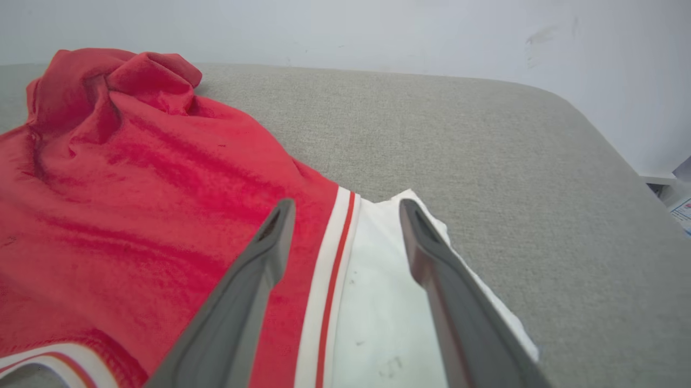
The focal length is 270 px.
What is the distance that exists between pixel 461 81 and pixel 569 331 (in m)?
0.331

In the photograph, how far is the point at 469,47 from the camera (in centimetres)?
49.2

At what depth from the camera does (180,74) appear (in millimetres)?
269

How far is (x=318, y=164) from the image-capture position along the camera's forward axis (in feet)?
0.758

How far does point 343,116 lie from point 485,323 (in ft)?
0.821

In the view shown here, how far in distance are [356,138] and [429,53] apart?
36.7 cm

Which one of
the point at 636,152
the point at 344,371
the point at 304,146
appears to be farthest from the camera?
the point at 636,152

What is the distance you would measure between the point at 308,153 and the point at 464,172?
141 mm

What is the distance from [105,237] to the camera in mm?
168

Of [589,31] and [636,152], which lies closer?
[589,31]

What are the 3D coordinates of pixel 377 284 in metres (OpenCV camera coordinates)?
(0.021, 0.059, 0.165)

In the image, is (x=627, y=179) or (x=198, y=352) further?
(x=627, y=179)

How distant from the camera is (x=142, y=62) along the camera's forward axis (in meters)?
0.231

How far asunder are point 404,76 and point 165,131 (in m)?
0.305

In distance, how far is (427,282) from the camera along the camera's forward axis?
8.1cm

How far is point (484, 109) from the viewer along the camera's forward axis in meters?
0.311

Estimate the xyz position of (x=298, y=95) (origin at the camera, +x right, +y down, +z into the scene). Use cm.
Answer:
(-5.6, -11.6, 31.5)

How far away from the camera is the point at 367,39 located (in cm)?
50.6

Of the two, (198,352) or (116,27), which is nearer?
(198,352)

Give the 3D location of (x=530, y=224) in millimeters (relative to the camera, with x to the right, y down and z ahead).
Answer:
(143, 26, 200)

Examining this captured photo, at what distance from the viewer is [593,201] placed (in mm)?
221

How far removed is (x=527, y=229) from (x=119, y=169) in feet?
1.059

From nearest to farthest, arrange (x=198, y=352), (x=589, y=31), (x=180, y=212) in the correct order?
(x=198, y=352) < (x=180, y=212) < (x=589, y=31)
